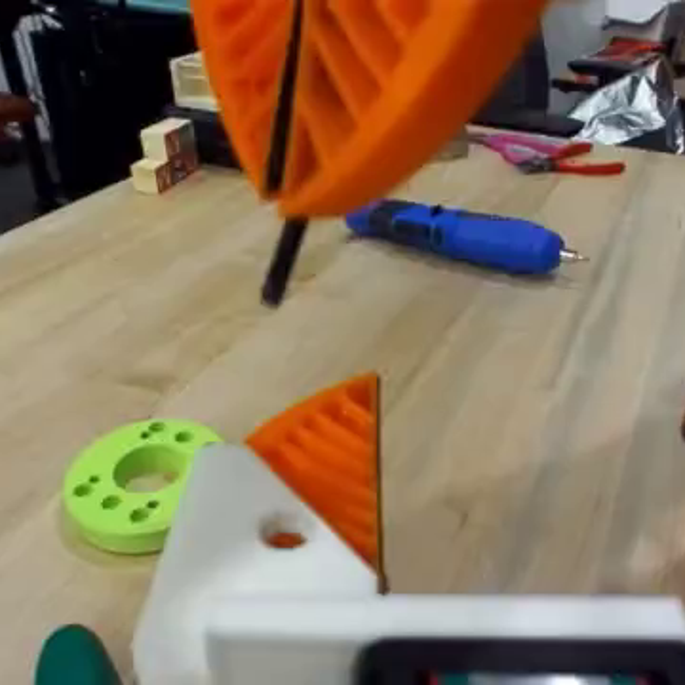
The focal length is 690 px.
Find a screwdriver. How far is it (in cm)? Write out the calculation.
Pixel: (505, 244)
Edge pixels: (462, 259), (470, 212)
Size in the image = √((470 - 462)² + (259 - 212)²) = 48 px
Real size ≈ 4.2 cm
Distance = focal length × real size / size in the image = 690 × 4.2 / 48 = 60.4 cm
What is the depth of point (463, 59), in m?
0.10
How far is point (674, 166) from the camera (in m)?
0.86
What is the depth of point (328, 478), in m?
0.16
